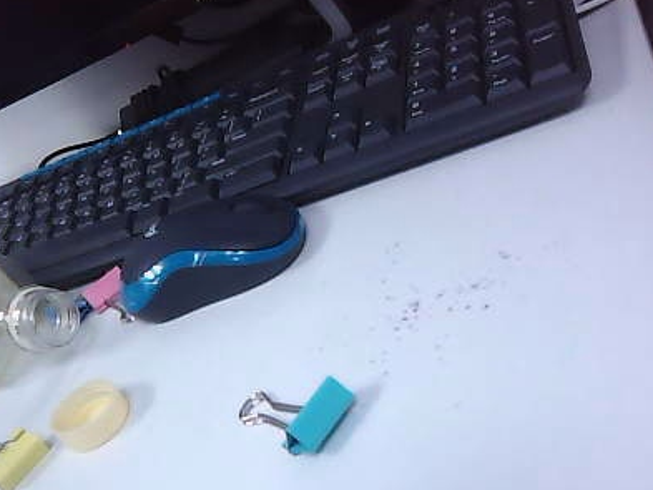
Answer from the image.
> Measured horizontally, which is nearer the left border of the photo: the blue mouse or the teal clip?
the blue mouse
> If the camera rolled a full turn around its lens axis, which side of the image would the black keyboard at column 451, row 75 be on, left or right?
right
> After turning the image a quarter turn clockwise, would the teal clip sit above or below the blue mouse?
below
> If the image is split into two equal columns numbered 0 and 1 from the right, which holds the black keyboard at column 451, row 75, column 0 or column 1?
column 0
